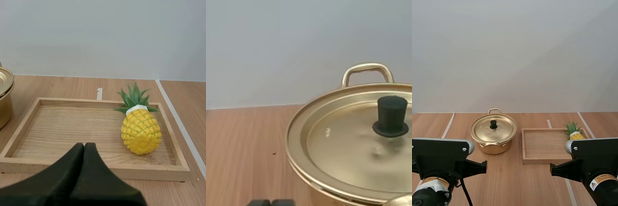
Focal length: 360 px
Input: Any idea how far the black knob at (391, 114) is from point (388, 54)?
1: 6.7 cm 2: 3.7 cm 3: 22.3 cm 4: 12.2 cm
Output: 3
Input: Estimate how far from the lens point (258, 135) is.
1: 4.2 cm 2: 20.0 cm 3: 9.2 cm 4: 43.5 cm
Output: 4
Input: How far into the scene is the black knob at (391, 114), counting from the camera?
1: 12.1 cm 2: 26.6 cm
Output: 2
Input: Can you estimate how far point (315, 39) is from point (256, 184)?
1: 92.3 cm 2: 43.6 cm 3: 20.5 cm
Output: 3
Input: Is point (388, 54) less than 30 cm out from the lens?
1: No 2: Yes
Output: 1
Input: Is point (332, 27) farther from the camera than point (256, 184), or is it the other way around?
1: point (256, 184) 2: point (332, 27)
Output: 2
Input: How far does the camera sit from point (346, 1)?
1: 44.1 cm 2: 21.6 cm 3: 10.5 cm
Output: 1
